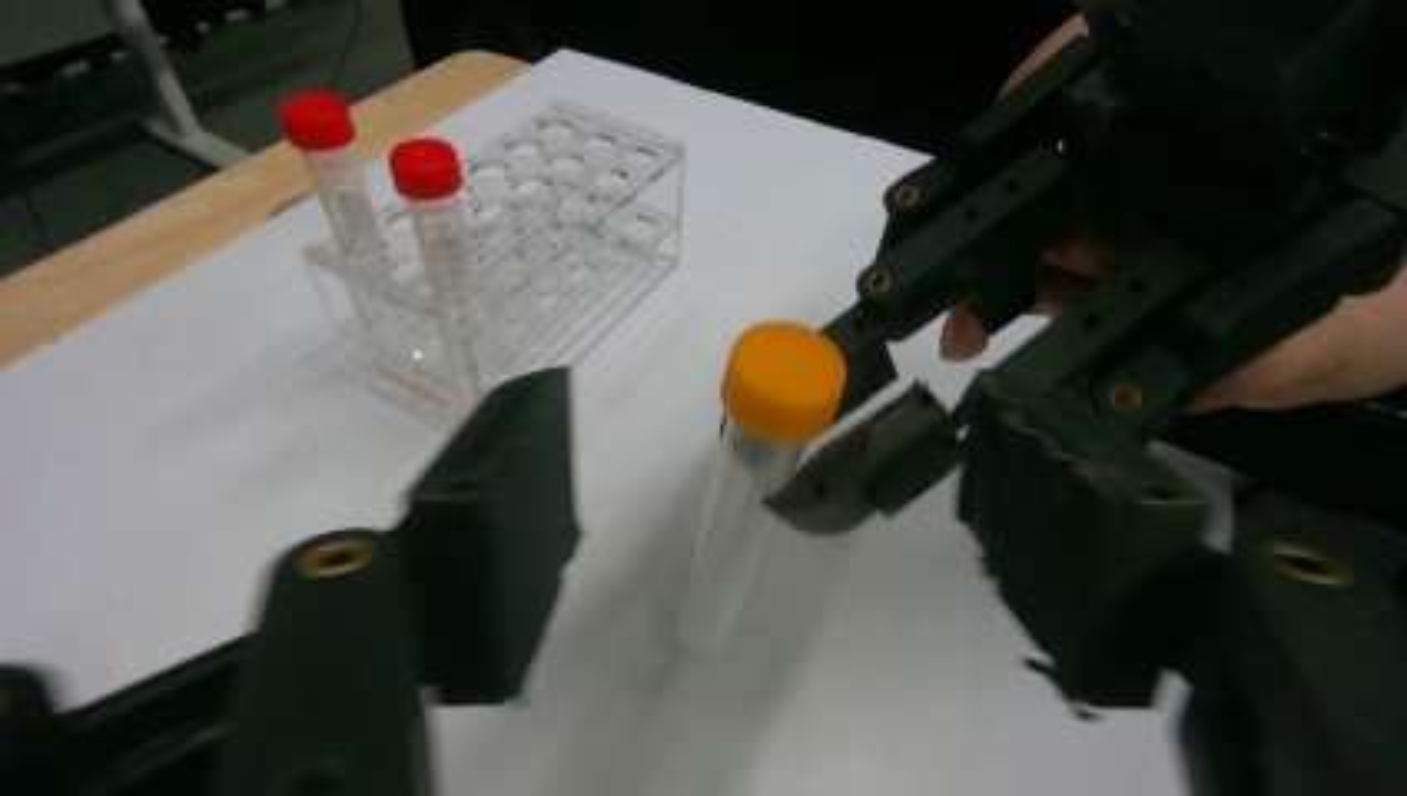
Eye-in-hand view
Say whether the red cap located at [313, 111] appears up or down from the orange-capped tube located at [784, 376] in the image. up
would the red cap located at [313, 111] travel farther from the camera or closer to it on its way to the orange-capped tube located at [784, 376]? closer
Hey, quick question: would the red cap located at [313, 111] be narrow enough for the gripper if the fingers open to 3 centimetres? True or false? True.
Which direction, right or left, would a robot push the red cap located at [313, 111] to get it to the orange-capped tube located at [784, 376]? right
